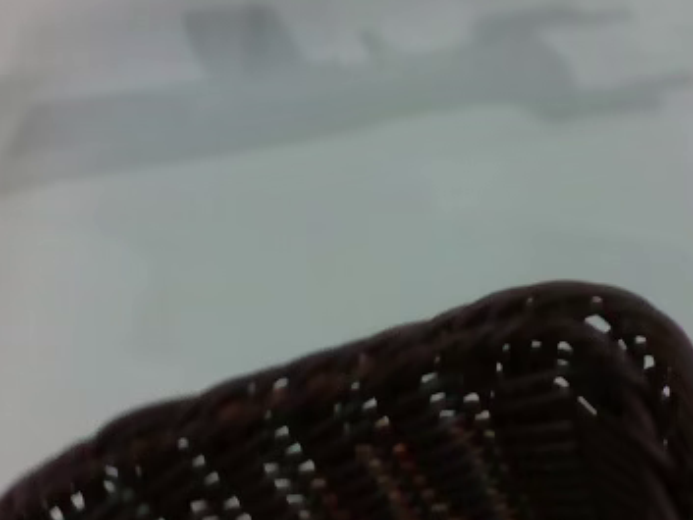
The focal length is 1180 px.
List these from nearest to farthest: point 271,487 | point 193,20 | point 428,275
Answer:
point 271,487, point 428,275, point 193,20

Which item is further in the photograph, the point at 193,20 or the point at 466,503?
the point at 193,20

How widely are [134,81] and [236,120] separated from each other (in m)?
0.058

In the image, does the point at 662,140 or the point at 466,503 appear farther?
the point at 662,140

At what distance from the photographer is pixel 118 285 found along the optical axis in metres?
0.494

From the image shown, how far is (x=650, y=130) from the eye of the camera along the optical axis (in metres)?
0.575

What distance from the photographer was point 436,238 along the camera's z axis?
51.7cm

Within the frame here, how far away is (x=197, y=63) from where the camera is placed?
606 mm

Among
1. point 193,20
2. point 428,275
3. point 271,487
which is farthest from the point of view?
point 193,20

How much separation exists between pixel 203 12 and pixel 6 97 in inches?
4.54

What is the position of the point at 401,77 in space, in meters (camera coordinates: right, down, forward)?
(0.028, -0.092, 0.603)

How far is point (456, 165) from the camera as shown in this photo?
1.815ft

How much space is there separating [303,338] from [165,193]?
0.106 m

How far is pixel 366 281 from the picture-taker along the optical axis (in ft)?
1.628

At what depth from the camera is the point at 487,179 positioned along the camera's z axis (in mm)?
546

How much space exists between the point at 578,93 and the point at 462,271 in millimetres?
147

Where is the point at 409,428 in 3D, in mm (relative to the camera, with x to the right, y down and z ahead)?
(18, 48, 334)

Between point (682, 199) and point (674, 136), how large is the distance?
4.7cm

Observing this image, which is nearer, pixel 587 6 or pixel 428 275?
pixel 428 275

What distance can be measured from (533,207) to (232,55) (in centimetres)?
18.1

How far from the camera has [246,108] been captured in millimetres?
581

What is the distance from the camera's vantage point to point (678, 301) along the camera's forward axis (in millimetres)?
491

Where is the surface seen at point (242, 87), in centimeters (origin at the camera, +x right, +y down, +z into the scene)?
(-5.1, -8.5, 59.3)
